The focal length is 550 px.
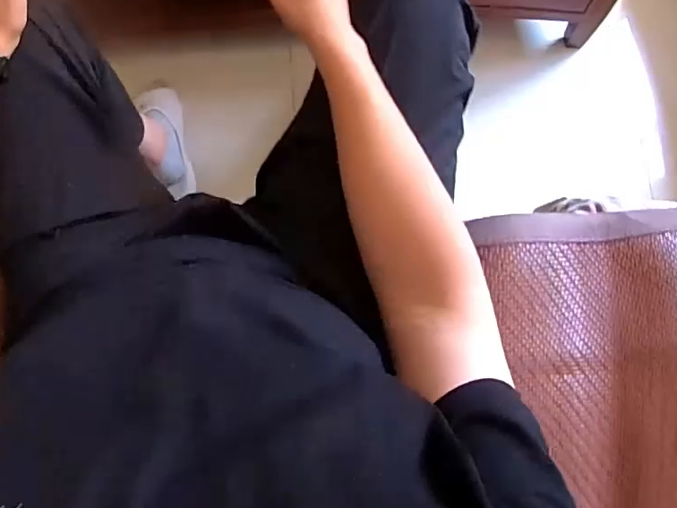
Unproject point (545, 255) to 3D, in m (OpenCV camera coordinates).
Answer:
(0.261, 0.007, 0.655)

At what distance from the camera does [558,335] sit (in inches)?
24.91

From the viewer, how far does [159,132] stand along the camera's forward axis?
0.887 meters

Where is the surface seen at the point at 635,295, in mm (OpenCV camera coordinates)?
(397, 61, 644)

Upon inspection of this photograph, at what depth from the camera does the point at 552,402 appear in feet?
1.999

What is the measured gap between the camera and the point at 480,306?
1.361 ft

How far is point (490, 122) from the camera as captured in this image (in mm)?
1113

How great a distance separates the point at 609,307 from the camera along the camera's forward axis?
650mm

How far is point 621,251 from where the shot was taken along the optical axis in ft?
2.179

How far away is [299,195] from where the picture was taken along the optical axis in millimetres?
540

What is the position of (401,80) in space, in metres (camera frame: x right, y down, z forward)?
(0.064, -0.156, 0.492)

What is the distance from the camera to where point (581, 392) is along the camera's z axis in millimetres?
619
